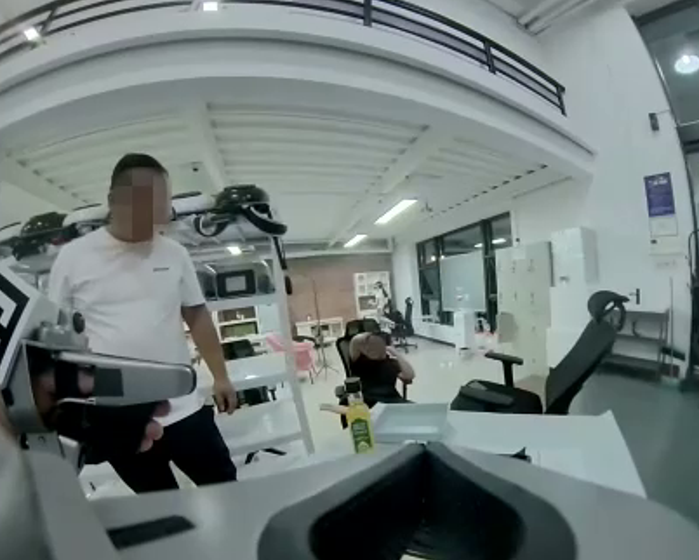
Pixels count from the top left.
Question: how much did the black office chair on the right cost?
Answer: can't tell from the photo

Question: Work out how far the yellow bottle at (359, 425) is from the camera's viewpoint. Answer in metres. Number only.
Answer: 0.50

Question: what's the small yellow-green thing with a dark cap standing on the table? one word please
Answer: bottle

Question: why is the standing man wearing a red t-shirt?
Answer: the standing man's t-shirt is actually white, not red.

